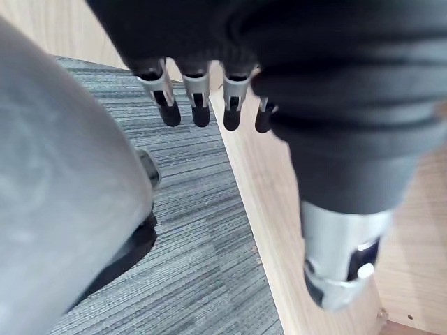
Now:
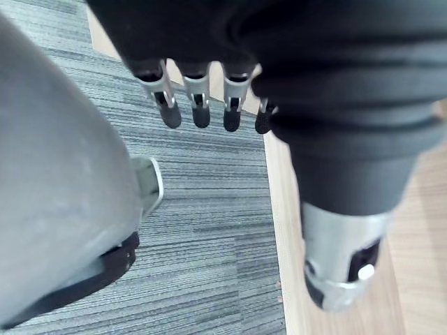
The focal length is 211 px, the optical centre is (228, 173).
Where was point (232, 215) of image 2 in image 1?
[198, 197]
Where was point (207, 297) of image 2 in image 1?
[191, 281]
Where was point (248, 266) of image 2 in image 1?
[223, 241]
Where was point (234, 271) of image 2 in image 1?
[211, 249]
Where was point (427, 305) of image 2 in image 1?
hidden
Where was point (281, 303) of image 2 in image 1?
[260, 264]
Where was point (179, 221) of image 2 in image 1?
hidden
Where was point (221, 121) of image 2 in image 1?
hidden
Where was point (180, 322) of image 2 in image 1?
[169, 311]
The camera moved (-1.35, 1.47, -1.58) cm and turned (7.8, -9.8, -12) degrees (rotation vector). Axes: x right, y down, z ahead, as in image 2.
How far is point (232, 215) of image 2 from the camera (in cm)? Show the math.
In image 1: (198, 197)
Lens distortion: small
Without the rotation = (198, 197) rotated by (-7.8, 9.8, 12) degrees = (226, 223)
Disparity in y = 223 - 215 = 8 px, too small to triangulate
Estimated depth ≈ 50.0 cm
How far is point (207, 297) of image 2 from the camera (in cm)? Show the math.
In image 1: (191, 281)
Lens distortion: small
Without the rotation = (191, 281) rotated by (-7.8, 9.8, 12) degrees = (200, 309)
Disparity in y = 309 - 297 = 12 px
Pixels from centre = 309 - 173 = 136 px
Depth = (focal length · move down - pixels from centre · move ahead) / disparity = (211 · 1.47 - 136 · (-1.58)) / 12 = (310.17 - (-214.88)) / 12 = 525.05 / 12 = 43.8 cm
